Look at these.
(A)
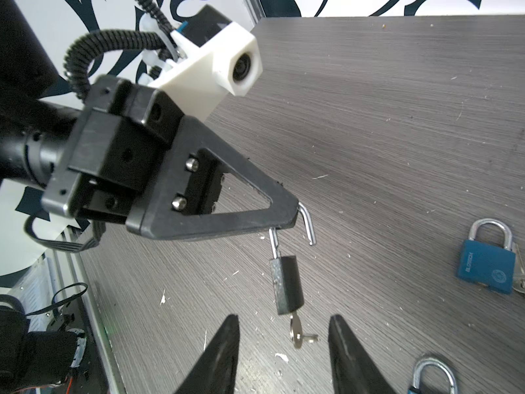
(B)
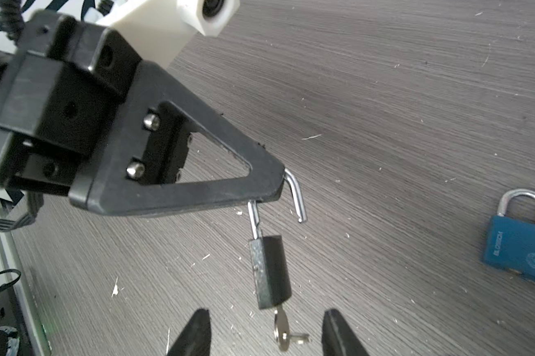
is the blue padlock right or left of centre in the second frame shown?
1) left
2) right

2

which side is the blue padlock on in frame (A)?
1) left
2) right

2

